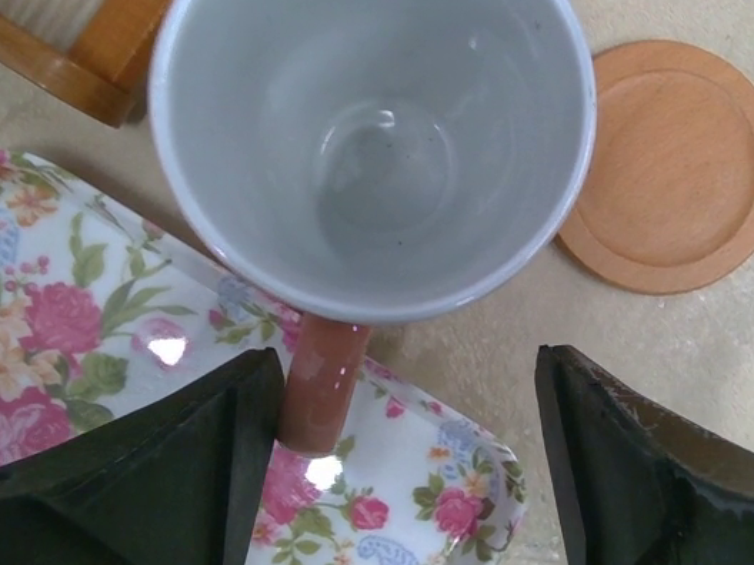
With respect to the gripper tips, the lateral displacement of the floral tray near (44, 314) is 4.9 inches left.
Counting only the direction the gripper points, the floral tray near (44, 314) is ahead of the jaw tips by 1.6 inches.
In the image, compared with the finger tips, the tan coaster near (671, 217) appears higher.
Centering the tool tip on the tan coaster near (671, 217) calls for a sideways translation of 3.5 inches right.
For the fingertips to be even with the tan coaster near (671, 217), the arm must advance 3.0 inches.
